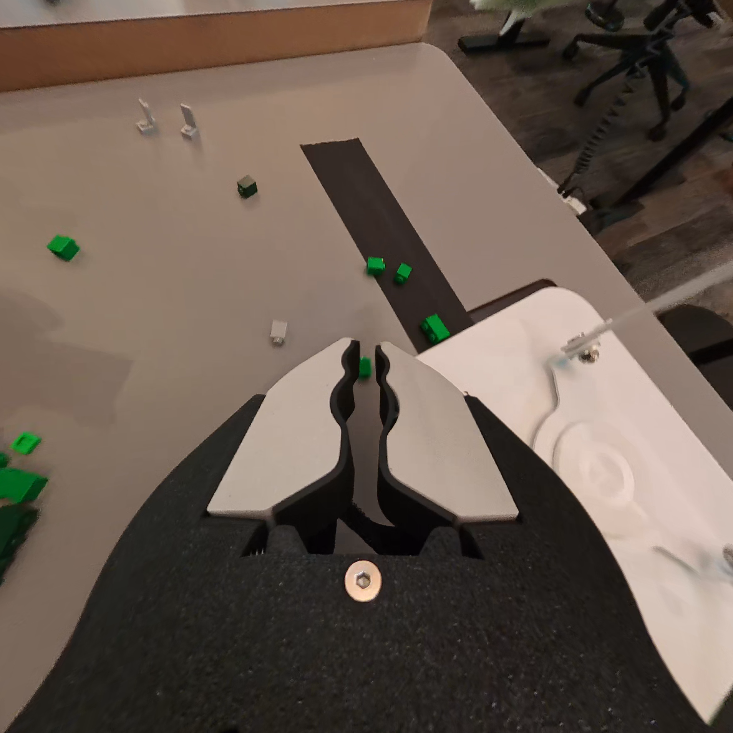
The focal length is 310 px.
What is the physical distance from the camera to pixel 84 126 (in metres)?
0.21

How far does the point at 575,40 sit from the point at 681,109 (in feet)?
2.28

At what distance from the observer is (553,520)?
0.204ft

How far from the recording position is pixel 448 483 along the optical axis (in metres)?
0.07

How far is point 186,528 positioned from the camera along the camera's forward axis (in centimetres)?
6.0

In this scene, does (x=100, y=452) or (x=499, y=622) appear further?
(x=100, y=452)

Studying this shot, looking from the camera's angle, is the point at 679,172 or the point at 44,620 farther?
the point at 679,172

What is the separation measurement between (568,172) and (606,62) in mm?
1010

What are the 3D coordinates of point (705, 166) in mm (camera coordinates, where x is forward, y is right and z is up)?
(1518, 1660, 980)

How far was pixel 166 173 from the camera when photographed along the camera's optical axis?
20.9 cm

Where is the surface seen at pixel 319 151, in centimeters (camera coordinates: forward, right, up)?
(23.8, -3.6, 16.5)

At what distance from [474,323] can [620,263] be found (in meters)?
1.40

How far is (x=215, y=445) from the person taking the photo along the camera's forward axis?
0.08 m

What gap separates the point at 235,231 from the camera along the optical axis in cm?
20.4

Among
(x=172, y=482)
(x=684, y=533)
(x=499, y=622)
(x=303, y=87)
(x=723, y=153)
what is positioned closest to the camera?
(x=499, y=622)

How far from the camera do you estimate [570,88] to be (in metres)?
1.56

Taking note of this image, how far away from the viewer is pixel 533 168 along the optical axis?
27.3cm

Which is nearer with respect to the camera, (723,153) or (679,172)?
(679,172)

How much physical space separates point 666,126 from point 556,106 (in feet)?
1.73

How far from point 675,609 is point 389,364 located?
214mm

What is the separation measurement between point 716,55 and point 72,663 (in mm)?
3576

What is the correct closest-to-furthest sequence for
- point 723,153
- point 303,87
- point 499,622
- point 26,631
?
point 499,622 < point 26,631 < point 303,87 < point 723,153

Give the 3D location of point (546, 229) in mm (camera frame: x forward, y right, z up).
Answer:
(251, 146, 111)
